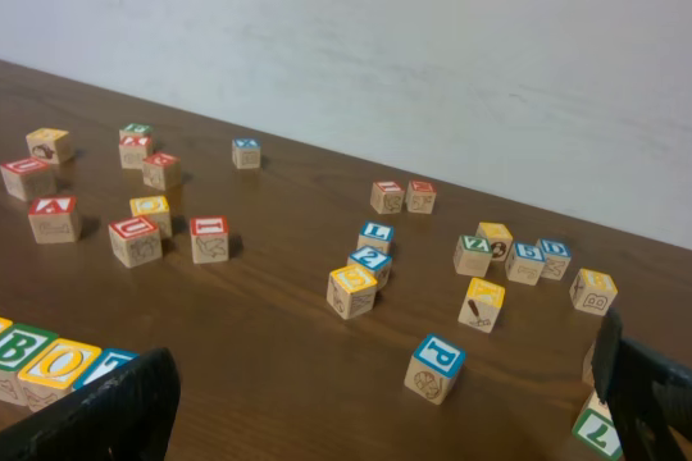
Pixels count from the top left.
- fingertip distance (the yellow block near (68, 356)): 0.235 meters
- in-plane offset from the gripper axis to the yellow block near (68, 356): 0.182 meters to the left and 0.096 meters down
